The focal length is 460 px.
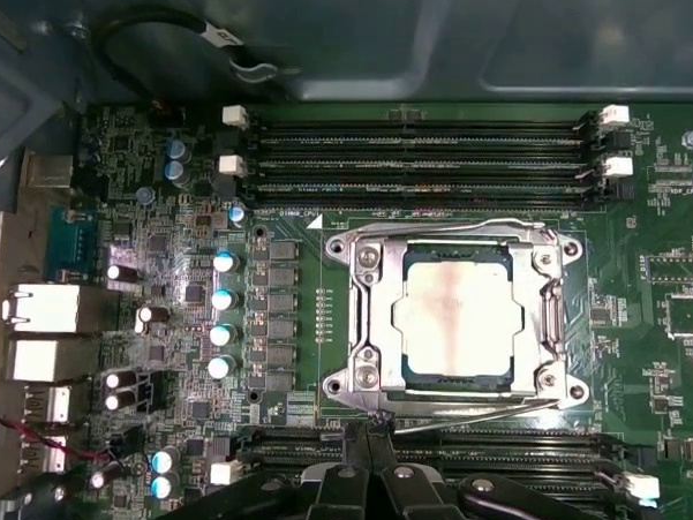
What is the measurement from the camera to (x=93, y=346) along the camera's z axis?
0.593 feet

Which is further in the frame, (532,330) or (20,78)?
(532,330)

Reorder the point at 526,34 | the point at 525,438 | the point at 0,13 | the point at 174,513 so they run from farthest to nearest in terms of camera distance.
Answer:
the point at 525,438, the point at 526,34, the point at 0,13, the point at 174,513

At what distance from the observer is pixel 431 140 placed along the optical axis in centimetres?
19.3

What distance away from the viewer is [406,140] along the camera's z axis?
0.634 ft

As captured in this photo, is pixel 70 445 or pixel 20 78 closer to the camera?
pixel 20 78

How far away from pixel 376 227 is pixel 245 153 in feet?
0.200

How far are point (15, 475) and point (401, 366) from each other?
148mm

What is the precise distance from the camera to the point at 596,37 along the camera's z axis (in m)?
0.155

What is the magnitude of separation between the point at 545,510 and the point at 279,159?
0.152 metres

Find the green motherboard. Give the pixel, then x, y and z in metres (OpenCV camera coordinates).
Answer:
[157,210], at (-0.081, -0.021, 0.194)

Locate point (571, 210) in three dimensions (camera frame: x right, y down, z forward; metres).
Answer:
(0.092, -0.020, 0.189)

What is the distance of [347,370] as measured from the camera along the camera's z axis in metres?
0.181

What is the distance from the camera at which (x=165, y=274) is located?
7.47 inches

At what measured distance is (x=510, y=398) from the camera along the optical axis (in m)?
0.177

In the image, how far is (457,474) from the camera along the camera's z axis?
0.174m

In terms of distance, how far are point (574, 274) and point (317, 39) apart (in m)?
0.135

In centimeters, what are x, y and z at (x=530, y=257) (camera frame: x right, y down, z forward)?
(7.3, -0.1, 18.2)

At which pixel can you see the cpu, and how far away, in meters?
(454, 325), 0.177 meters
